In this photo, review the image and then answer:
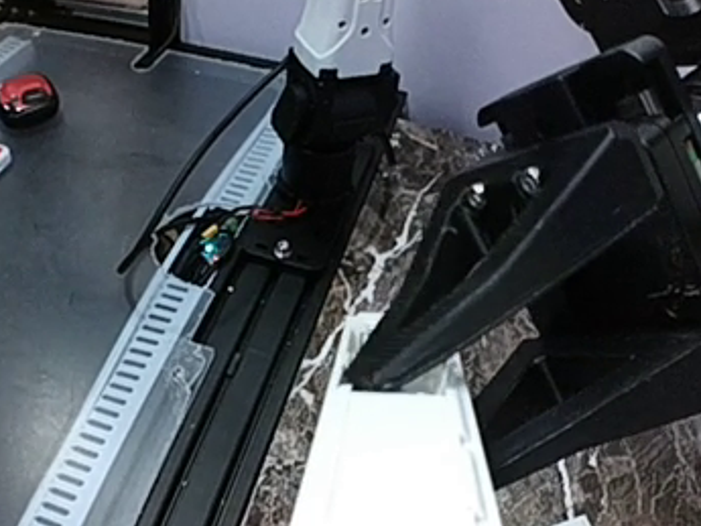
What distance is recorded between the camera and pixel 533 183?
0.543 ft

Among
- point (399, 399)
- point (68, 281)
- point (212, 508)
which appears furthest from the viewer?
point (68, 281)

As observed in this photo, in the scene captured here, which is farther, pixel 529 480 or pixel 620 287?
pixel 529 480

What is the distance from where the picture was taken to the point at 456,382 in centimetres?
14.0

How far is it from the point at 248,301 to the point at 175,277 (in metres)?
0.062

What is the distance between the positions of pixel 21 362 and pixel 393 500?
0.437 m

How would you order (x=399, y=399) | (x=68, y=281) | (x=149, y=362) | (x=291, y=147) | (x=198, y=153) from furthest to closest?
1. (x=198, y=153)
2. (x=291, y=147)
3. (x=68, y=281)
4. (x=149, y=362)
5. (x=399, y=399)

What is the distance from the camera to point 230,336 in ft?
1.638

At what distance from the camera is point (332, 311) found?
52.9cm

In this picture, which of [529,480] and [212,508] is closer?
[212,508]

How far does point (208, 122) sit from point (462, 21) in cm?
28.2

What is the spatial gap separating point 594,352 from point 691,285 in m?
0.031

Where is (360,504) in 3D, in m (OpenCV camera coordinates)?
(0.001, 0.033, 0.090)

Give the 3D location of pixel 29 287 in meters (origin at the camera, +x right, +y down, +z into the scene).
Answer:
(-0.250, 0.018, 0.503)

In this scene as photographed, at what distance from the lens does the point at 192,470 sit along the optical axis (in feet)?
1.376

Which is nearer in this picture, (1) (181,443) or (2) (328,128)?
(1) (181,443)

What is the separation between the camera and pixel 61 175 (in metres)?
0.599

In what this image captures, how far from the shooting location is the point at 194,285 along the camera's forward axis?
0.528 metres

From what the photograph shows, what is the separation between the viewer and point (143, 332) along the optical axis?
0.489m

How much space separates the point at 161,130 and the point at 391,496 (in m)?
0.625

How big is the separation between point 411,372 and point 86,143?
583 mm

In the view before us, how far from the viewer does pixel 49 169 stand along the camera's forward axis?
0.602 meters

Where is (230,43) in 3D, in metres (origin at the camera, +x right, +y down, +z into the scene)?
(-0.142, -0.256, 0.782)
